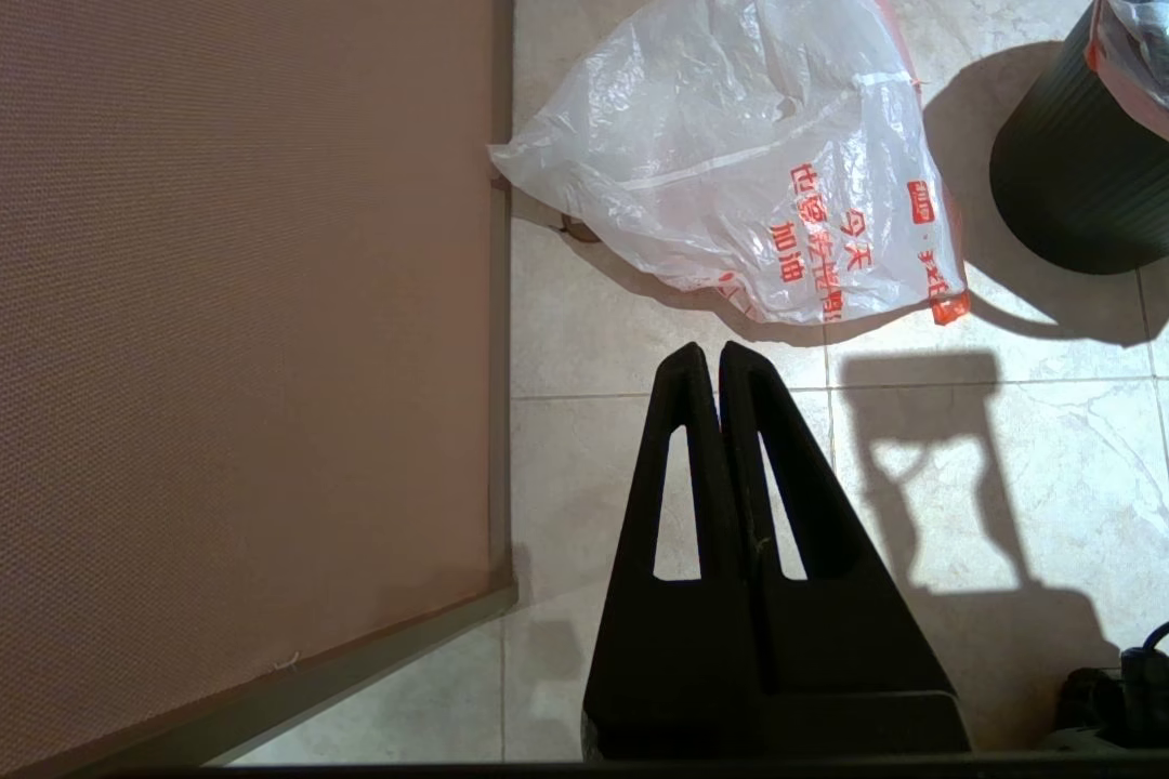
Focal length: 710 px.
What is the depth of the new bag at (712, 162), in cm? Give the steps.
Actual size ≈ 38.0 cm
Endpoints: (493, 162), (933, 162)
Apparent size = 933 − 493 = 440 px
Distance from the camera = focal length × actual size / apparent size = 710 × 38.0 / 440 = 61.3 cm
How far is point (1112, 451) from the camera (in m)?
0.649
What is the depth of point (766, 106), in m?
0.648
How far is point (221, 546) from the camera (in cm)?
29.8
